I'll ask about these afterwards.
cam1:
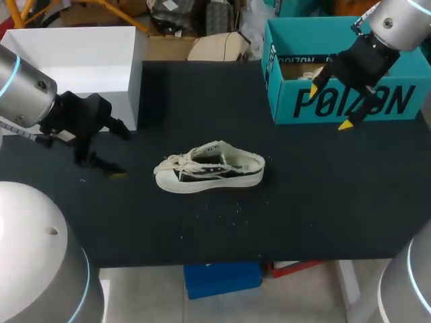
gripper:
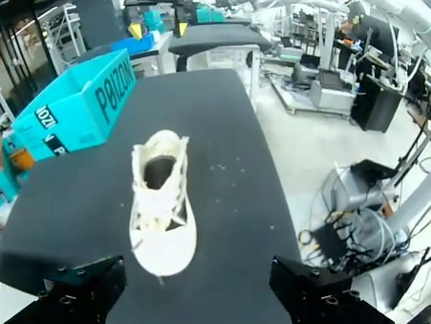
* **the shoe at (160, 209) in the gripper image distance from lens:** 0.8 feet.
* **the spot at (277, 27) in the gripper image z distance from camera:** 11.5 feet.
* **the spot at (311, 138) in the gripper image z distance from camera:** 5.2 feet.
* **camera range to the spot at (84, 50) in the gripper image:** 8.3 feet.
